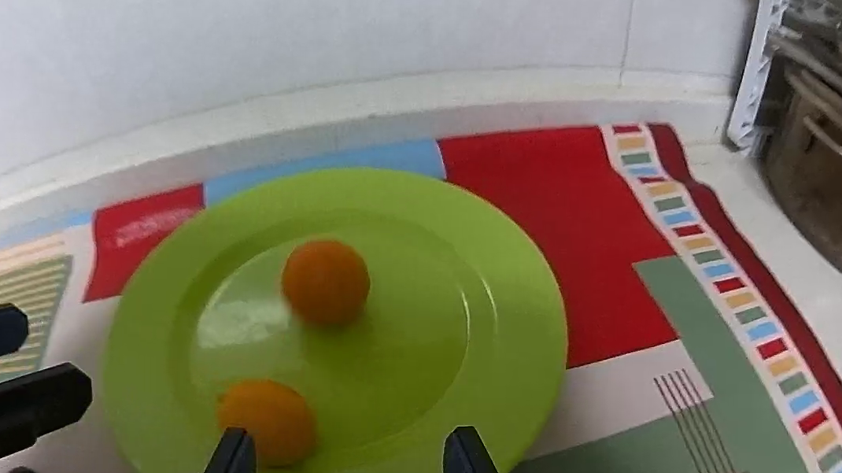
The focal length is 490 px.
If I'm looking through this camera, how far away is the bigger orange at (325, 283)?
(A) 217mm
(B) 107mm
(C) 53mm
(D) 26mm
(A) 217mm
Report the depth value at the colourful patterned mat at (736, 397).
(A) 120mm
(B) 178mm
(B) 178mm
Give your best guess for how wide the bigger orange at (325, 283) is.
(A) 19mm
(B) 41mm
(B) 41mm
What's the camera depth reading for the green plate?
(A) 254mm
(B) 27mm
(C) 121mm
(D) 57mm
(A) 254mm
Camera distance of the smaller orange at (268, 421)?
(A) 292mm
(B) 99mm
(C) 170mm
(C) 170mm
